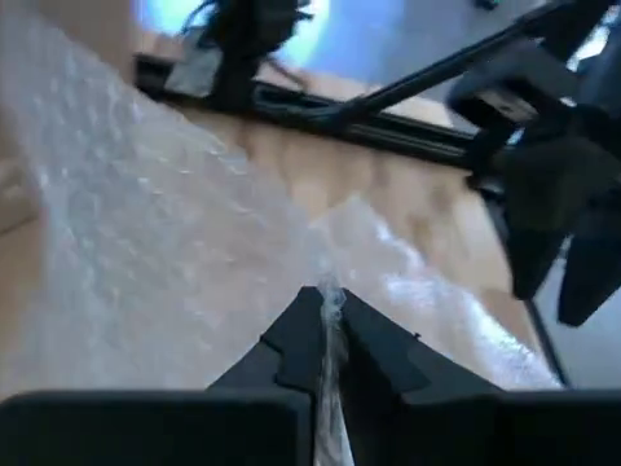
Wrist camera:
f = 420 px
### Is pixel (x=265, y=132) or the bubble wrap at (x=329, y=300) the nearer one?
The bubble wrap at (x=329, y=300).

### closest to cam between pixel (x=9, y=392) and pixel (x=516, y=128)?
Pixel (x=516, y=128).

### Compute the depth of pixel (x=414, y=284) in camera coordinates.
456mm.

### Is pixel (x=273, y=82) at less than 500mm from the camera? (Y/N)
N.

